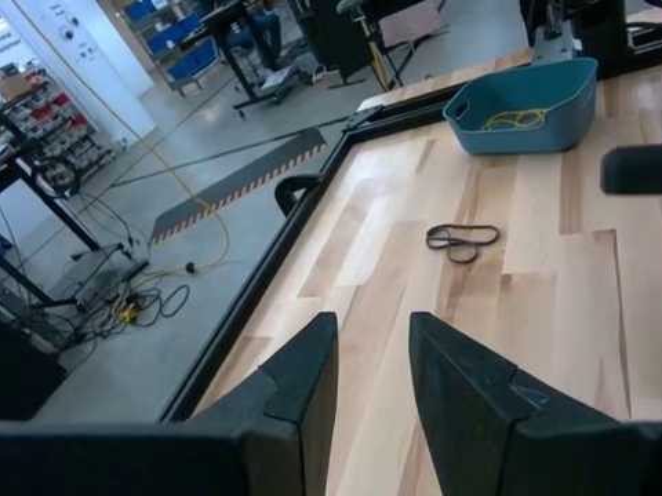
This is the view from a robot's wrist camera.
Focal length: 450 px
lens-to-spot at pixel (35, 325) distance ... 2.50 meters.
d(the spot at pixel (497, 343), the spot at pixel (159, 127)) ... 6.26 meters.
the spot at pixel (195, 157) → the spot at pixel (35, 325) length ... 2.33 meters.
